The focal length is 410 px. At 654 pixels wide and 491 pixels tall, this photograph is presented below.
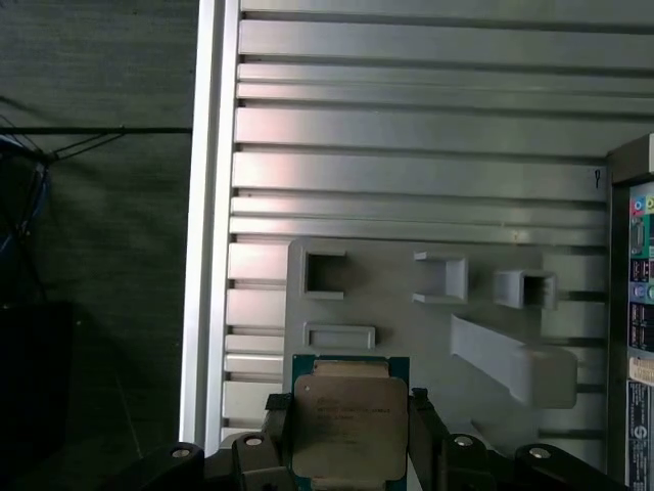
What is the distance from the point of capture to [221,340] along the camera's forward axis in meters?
0.351

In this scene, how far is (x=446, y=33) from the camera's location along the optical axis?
36.0 centimetres

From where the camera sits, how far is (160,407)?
1197mm

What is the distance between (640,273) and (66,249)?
1378 millimetres

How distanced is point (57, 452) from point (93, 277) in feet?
1.735

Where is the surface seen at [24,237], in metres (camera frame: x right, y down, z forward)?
(-0.903, -0.036, 1.203)

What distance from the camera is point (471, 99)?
358 millimetres

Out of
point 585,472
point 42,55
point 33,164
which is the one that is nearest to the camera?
point 585,472

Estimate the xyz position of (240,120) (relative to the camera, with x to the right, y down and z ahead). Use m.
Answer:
(-0.075, -0.115, 0.358)

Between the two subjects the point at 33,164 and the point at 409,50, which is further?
the point at 33,164

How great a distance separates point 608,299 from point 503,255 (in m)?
0.092

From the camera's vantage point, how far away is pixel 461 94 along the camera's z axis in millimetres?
358

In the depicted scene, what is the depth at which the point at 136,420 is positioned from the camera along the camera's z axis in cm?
119.7

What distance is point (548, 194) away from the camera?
354 millimetres

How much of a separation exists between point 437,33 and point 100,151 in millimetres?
1190

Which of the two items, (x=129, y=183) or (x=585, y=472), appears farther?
(x=129, y=183)

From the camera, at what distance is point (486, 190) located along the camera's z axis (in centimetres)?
35.5
